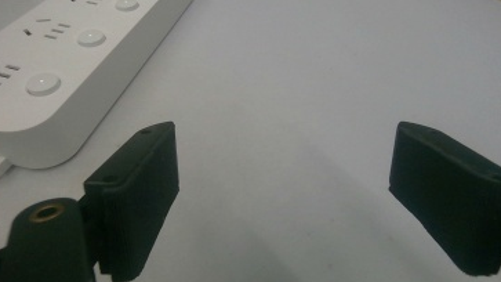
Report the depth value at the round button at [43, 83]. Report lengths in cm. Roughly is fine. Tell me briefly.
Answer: Estimated at 15 cm.
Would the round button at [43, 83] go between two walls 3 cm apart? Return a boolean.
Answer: true
